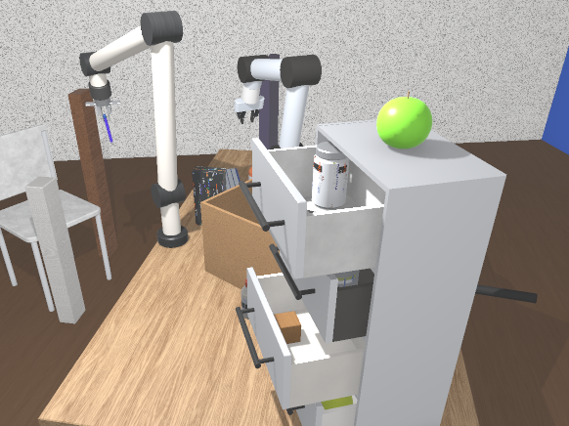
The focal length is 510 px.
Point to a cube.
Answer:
(289, 326)

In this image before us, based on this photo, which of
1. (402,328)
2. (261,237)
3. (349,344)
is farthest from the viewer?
(261,237)

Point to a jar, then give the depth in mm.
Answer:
[329,176], 881 mm

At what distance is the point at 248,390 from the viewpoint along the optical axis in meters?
1.060

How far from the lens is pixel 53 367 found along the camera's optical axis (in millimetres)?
2284

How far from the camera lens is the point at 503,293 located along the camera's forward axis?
1179mm

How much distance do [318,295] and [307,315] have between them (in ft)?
0.898

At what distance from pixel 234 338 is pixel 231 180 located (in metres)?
0.899

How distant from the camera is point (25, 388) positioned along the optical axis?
2168 mm

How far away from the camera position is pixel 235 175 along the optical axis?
2.032 m

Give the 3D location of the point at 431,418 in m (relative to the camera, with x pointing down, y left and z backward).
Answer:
(0.386, -0.275, -0.950)

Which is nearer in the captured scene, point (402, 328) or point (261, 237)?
point (402, 328)

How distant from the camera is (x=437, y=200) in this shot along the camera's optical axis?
716 mm

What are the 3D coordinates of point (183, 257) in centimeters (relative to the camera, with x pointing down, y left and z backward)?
(13.4, 30.5, -151.7)

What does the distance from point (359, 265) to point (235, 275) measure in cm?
67.8

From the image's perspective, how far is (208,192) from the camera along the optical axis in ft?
5.372

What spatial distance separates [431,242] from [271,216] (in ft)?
0.807

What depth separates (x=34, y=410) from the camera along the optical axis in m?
2.060

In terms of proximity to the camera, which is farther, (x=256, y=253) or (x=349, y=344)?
(x=256, y=253)
